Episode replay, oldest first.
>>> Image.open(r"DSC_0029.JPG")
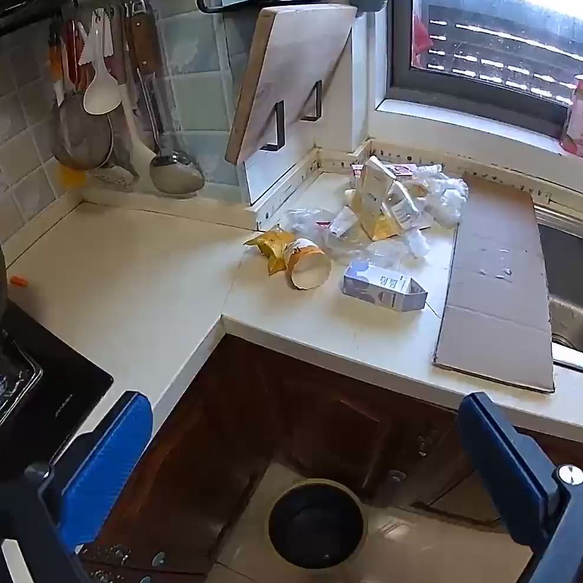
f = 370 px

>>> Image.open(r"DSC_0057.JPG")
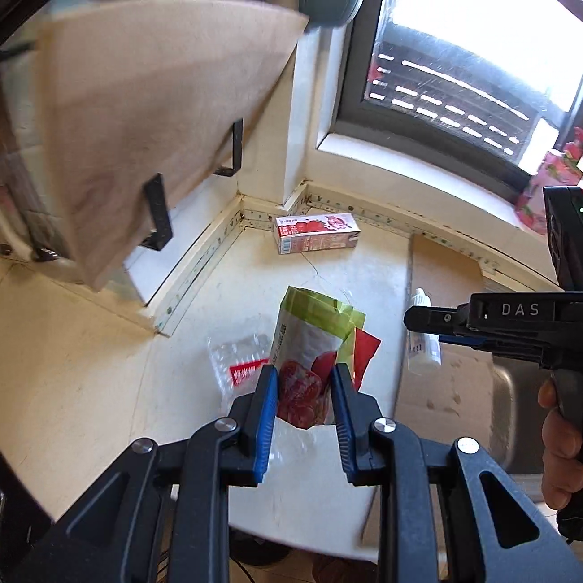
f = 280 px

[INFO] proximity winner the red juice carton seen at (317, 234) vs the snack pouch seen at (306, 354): the snack pouch
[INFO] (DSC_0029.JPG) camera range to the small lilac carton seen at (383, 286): 461 mm
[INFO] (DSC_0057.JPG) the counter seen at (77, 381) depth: 285 mm
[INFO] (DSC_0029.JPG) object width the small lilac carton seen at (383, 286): 50 mm
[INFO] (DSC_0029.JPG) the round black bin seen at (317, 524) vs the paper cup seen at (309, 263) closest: the paper cup
